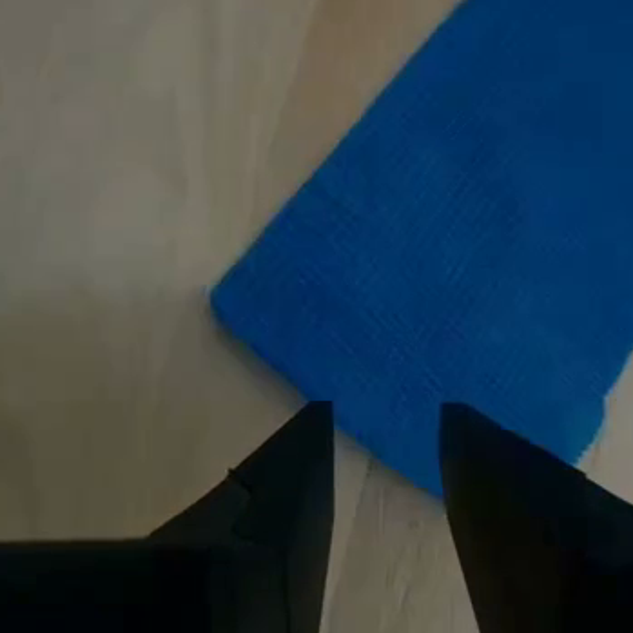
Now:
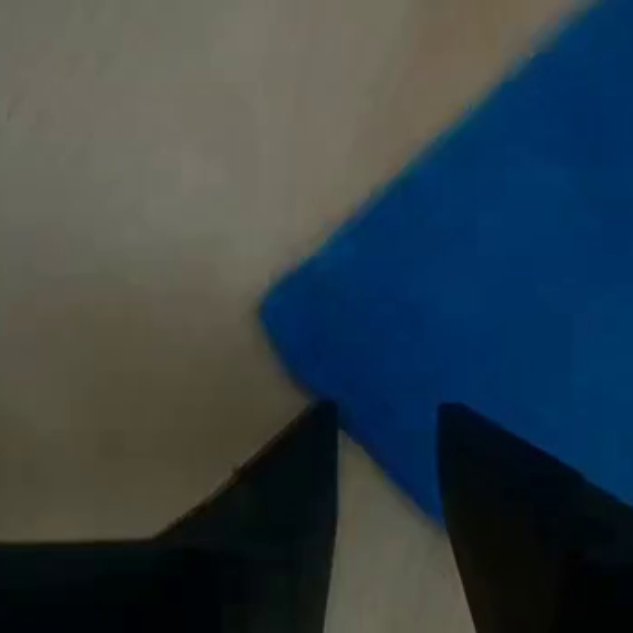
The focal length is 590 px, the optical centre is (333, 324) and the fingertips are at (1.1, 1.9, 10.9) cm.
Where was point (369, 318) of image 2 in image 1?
[305, 300]
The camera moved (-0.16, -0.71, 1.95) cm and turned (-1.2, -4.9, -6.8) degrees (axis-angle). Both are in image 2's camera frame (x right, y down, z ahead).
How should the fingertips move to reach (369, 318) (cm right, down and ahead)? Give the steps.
Same point in image 1: (305, 300)
Lens distortion: small
With the camera's turn undone = (305, 300) rotated by (1.2, 4.9, 6.8) degrees = (359, 287)
Parallax in y = 287 - 318 = -31 px
Pixels from centre = 287 - 324 = -37 px
Depth = (focal length · move down - pixels from centre · move ahead) / parallax = (590 · (-0.71) - (-37) · 1.95) / (-31) = (-418.9 - (-72.15)) / (-31) = -346.75 / (-31) = 11.2 cm
Right of the camera = (x - centre x) · depth / focal length = (369 - 333) · 11.2 / 590 = 0.7 cm
Down from the camera = (y - centre y) · depth / focal length = (318 - 324) · 11.2 / 590 = -0.1 cm
From the fingertips = (right, down, depth) - fingertips = (0.7, -0.1, 11.2) - (1.1, 1.9, 10.9) = (-0.4, -2.0, 0.3) cm
Between the fingers? maybe
